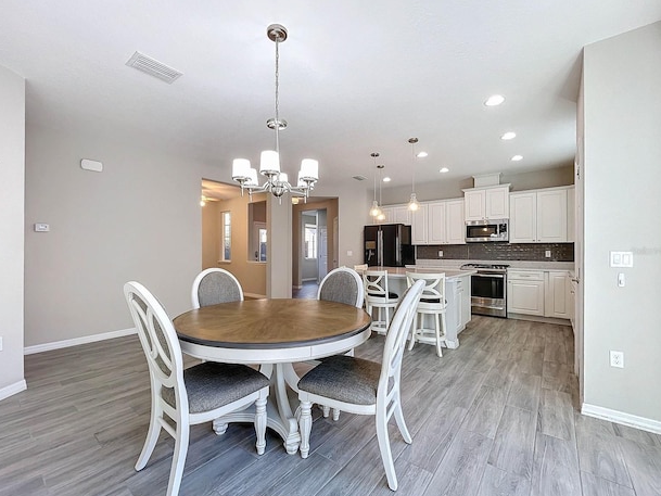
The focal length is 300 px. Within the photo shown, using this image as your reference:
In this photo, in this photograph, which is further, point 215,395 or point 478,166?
point 478,166

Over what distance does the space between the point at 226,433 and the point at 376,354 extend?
1.90m

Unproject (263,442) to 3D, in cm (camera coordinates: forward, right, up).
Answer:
(171, -39, -112)

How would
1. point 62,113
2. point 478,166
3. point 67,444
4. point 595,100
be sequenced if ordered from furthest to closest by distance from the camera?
point 478,166 → point 62,113 → point 595,100 → point 67,444

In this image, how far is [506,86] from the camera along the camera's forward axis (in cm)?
269

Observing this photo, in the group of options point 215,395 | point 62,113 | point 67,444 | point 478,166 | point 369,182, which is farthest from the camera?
point 369,182

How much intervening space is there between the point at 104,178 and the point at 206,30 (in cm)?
295

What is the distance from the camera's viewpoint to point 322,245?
11.0 metres

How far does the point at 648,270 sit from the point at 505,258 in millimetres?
3922

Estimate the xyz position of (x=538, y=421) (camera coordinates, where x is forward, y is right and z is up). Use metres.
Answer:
(2.08, 1.43, -1.20)

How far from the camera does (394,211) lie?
261 inches

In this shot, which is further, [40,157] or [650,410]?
[40,157]

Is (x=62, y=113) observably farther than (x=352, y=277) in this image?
Yes

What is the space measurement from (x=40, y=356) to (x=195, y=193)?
9.22 ft

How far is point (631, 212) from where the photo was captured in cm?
205

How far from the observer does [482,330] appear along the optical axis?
14.7 ft

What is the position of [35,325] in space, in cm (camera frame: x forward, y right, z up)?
(334, -338, -88)

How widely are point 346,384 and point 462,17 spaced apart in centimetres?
229

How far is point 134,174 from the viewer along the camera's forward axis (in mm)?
4146

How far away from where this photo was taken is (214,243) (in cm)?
812

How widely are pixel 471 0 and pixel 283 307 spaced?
89.1 inches

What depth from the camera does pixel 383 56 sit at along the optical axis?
88.2 inches

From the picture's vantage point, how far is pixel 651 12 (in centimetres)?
190
